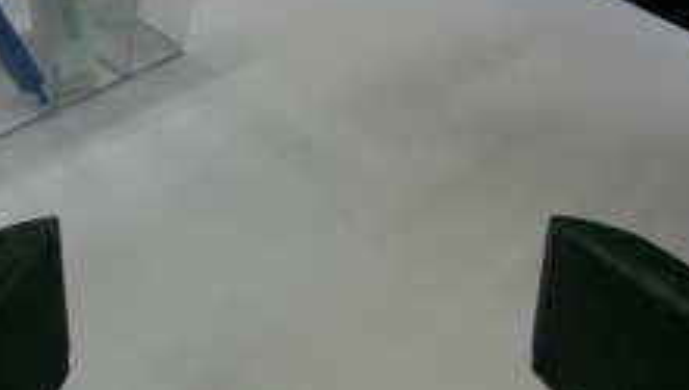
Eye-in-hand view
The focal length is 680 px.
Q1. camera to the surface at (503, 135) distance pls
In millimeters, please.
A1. about 367mm

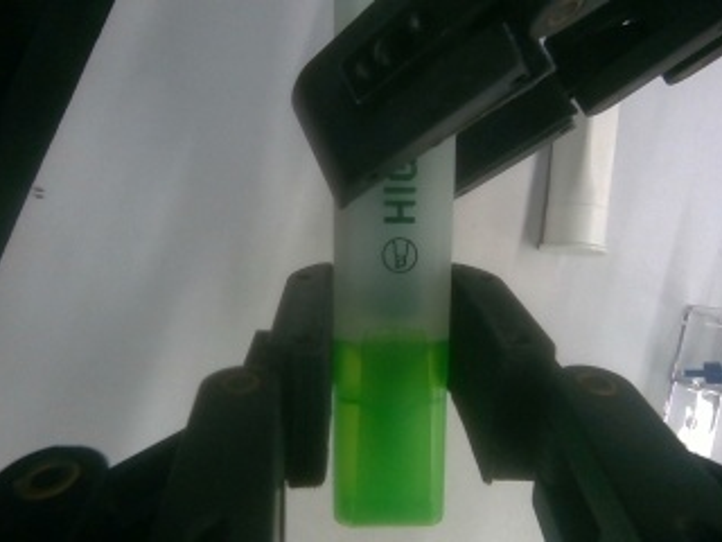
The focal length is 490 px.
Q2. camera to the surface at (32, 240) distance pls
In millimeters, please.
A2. about 127mm

